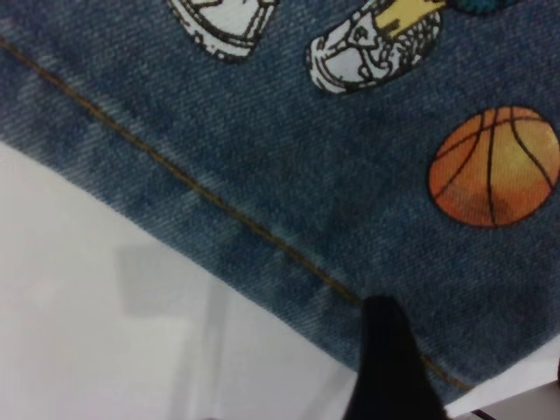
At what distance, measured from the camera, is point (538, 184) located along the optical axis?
124 millimetres

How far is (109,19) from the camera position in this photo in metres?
0.108

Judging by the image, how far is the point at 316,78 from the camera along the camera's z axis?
0.114m

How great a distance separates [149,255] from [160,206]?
0.024 m

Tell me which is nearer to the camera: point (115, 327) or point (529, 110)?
point (529, 110)

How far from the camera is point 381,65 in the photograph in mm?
114

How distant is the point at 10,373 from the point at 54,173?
67mm

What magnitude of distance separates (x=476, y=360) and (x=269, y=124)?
82 mm

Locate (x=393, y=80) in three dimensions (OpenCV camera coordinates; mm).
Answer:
(23, -29, 115)

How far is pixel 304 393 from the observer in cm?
16.5

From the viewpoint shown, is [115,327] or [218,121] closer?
[218,121]

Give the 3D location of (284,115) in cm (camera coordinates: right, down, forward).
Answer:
(0.0, -2.2, 11.7)

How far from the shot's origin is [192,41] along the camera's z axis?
11.0 centimetres

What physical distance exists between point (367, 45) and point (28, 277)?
10.3 cm

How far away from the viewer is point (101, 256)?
139 mm

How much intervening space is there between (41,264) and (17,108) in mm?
46

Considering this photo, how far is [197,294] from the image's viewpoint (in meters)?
0.146

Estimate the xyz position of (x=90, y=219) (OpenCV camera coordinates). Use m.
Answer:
(-0.049, 0.001, 0.134)

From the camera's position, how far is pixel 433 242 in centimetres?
12.9

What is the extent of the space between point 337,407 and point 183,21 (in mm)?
121
